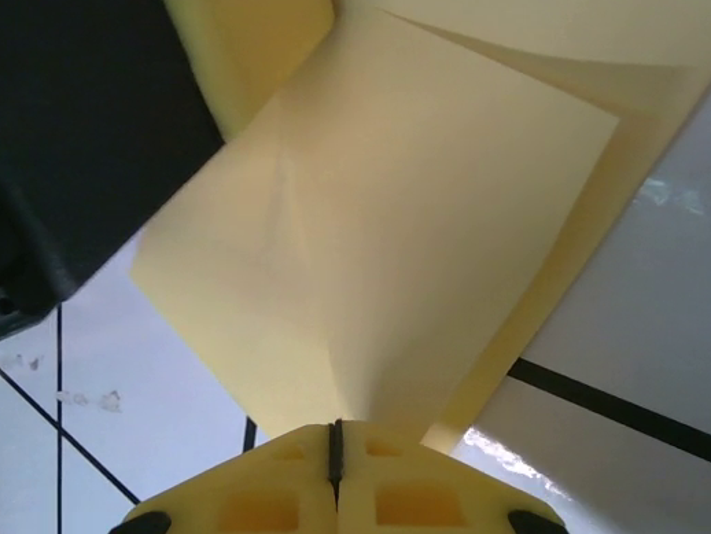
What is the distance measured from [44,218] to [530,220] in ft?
0.24

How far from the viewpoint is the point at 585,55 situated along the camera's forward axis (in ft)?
0.27

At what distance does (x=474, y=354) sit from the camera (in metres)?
0.10

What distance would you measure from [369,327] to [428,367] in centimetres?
1.5

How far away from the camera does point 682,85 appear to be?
7.5cm

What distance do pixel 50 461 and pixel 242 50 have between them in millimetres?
209

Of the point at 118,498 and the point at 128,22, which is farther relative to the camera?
the point at 118,498

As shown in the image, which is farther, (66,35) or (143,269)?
(143,269)

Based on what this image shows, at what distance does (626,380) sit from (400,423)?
0.145 ft

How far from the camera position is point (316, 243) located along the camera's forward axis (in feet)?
0.38

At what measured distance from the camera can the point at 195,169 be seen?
8.0cm

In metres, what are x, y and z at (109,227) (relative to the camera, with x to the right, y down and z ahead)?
(-0.036, -0.006, 0.076)

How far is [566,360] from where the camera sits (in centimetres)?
9.0

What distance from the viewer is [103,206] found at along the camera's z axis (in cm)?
7.5

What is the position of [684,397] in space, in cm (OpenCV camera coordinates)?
(4.8, 1.9, 8.2)

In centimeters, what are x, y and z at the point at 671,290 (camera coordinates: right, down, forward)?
(4.5, 0.3, 8.0)

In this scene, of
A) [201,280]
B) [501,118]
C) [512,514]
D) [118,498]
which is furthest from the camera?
[118,498]

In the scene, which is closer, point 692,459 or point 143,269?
point 692,459

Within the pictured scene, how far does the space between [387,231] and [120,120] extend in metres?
0.05

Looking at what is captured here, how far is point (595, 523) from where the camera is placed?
0.302 ft

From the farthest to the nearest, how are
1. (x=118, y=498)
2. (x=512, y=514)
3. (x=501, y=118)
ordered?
(x=118, y=498) → (x=501, y=118) → (x=512, y=514)

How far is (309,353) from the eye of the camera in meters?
0.12

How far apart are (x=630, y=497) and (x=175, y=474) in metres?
0.13
